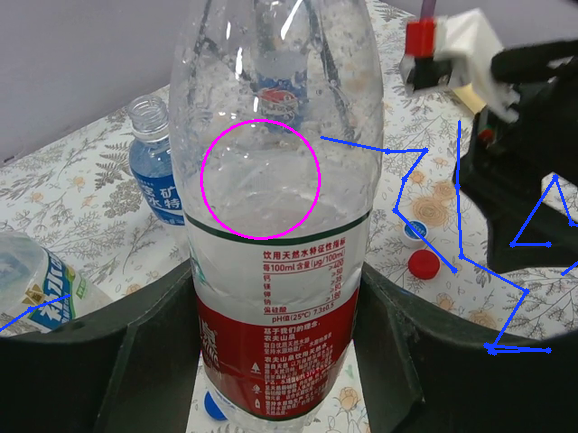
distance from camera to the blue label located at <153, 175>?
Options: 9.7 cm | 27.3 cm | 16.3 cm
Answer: 27.3 cm
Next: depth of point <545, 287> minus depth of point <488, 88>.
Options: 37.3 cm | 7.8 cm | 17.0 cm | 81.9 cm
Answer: 17.0 cm
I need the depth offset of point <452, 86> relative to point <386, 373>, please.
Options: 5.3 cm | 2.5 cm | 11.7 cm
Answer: 11.7 cm
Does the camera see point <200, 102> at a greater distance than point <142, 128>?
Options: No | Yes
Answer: No
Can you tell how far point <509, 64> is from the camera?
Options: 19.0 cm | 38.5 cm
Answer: 19.0 cm
